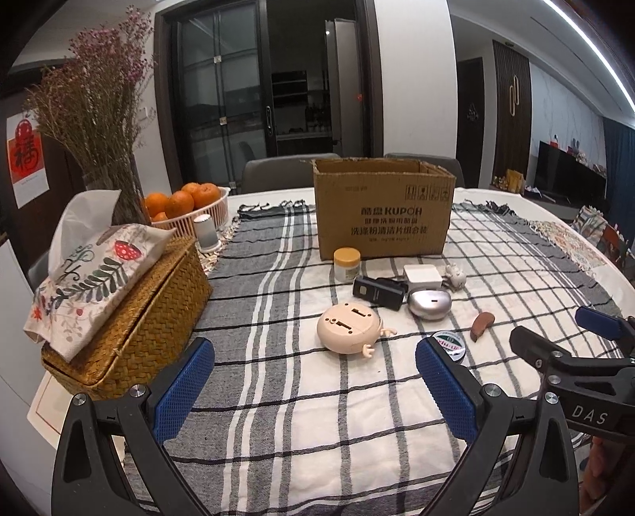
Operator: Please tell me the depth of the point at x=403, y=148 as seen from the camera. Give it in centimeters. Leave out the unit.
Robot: 144.8
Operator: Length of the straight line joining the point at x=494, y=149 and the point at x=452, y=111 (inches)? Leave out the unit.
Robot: 56.6
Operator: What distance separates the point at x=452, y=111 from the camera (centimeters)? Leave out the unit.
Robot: 126.1
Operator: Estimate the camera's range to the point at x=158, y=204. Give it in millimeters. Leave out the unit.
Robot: 525
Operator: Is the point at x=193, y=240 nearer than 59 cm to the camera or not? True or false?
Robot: true
